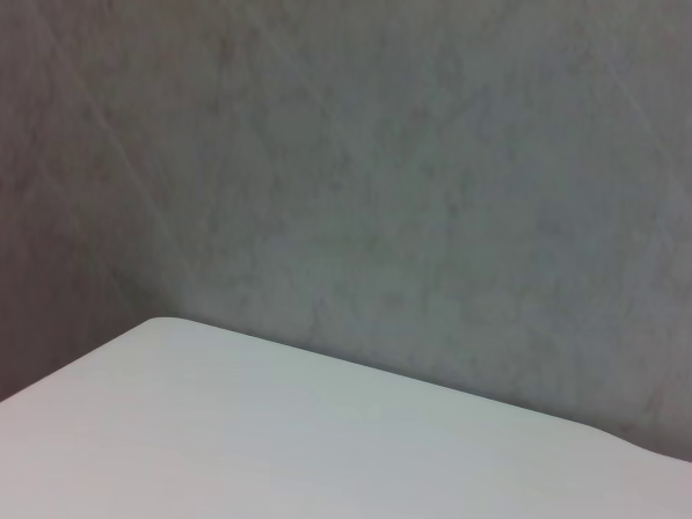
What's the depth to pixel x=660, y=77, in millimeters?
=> 526 millimeters
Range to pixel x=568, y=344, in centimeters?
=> 57.9 centimeters
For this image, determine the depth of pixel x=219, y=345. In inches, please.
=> 23.3 inches
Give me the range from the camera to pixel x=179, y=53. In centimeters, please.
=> 59.0 centimeters
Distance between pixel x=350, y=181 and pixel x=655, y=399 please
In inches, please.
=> 11.9 inches
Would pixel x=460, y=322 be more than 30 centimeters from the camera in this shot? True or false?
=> true
